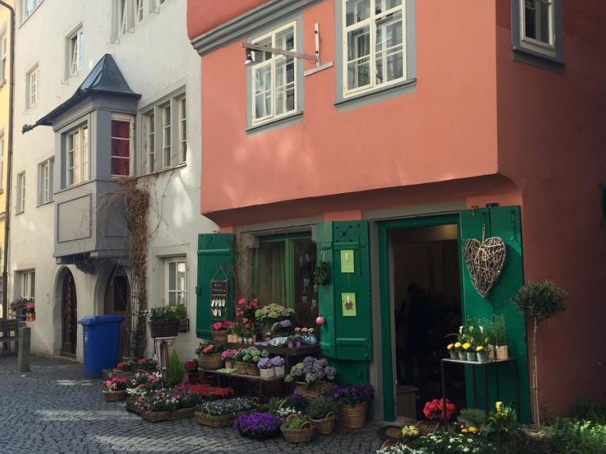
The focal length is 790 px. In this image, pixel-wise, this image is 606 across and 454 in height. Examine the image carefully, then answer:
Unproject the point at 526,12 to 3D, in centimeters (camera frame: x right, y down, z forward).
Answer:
(235, -226, 829)

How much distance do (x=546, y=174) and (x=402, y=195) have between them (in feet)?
5.09

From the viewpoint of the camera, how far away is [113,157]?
14.8m

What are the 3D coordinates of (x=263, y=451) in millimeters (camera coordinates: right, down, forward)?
(-401, 2276, 8114)

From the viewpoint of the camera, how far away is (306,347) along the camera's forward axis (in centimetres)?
978

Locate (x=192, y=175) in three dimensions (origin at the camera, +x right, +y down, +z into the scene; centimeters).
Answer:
(-179, -84, 1279)

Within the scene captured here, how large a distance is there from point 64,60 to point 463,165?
13680mm

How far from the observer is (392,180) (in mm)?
8597

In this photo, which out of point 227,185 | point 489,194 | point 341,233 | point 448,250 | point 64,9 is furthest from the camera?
point 64,9

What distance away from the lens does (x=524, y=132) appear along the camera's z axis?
7830mm

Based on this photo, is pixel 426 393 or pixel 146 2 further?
pixel 146 2

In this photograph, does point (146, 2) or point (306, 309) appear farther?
point (146, 2)

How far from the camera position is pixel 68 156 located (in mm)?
16182

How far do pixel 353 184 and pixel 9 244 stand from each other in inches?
629

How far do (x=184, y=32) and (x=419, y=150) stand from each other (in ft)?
21.2

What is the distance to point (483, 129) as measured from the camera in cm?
767

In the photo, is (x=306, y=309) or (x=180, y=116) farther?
(x=180, y=116)

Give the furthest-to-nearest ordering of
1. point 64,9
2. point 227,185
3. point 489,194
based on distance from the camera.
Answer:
point 64,9, point 227,185, point 489,194

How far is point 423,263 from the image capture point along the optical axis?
13518mm

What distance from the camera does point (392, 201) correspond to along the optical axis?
8.95 metres

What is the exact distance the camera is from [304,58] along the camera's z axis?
9.51m

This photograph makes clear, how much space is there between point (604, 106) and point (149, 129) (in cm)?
850

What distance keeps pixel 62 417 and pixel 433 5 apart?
22.9 feet
